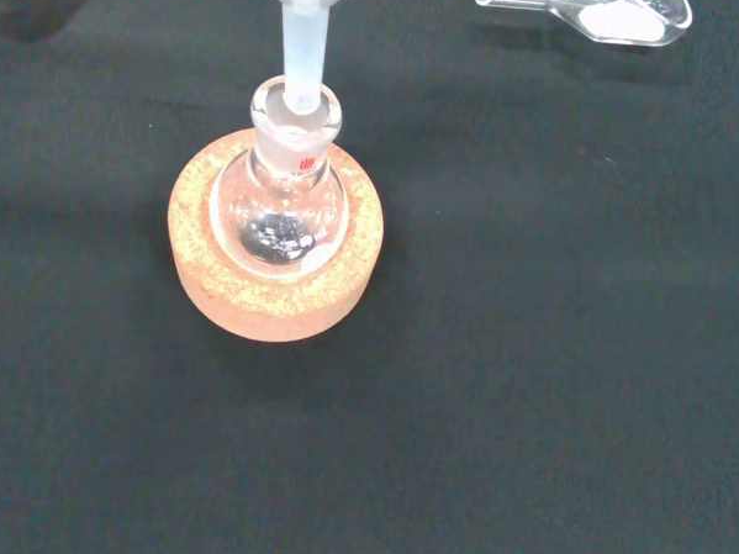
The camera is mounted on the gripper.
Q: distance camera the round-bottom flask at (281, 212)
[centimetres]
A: 25.4
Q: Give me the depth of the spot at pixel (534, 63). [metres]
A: 0.359
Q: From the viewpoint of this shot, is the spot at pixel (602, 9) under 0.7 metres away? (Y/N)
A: Y
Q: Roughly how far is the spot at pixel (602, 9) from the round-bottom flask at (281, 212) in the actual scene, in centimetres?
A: 21.1
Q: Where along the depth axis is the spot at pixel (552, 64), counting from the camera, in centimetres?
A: 36.1
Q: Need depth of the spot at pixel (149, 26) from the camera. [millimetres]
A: 332
